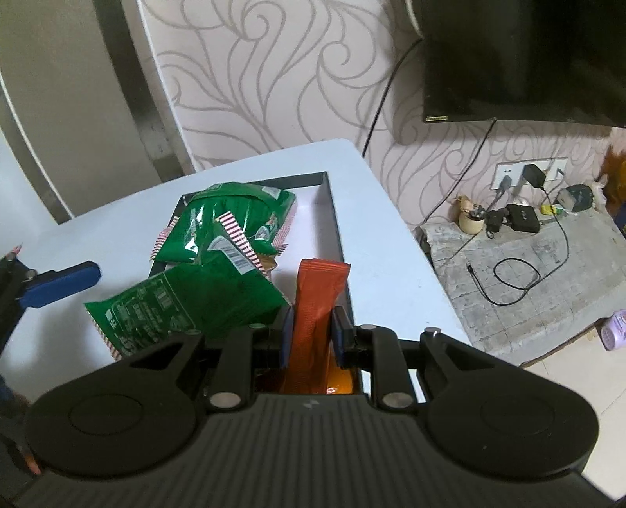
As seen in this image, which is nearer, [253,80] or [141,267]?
[141,267]

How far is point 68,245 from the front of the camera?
0.367 m

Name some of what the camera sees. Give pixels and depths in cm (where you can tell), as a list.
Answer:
- purple bottle (614,332)
- black-rimmed tray (331,220)
- orange-red snack packet (318,297): 14.8 cm
- low stone shelf (528,266): 63.0 cm
- pale blue table (387,249): 27.5 cm

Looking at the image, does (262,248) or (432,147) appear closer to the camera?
(262,248)

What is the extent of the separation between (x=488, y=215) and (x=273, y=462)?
87.0 centimetres

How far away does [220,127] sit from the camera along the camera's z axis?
506mm

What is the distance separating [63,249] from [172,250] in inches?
12.79

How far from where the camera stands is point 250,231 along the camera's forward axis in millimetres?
240

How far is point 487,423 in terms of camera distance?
1.68 inches

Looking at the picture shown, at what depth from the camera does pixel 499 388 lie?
5.2cm

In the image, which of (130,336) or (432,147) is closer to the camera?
(130,336)

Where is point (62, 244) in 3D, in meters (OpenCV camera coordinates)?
(-0.438, 0.000, 0.374)

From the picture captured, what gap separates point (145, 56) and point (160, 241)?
0.343m

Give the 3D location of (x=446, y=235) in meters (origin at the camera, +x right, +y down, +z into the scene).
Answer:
(0.366, -0.028, 0.744)

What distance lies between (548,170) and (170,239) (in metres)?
0.983

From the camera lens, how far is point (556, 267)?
23.78 inches

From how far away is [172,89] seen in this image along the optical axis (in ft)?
1.414

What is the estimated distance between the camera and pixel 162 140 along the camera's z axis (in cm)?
43.9
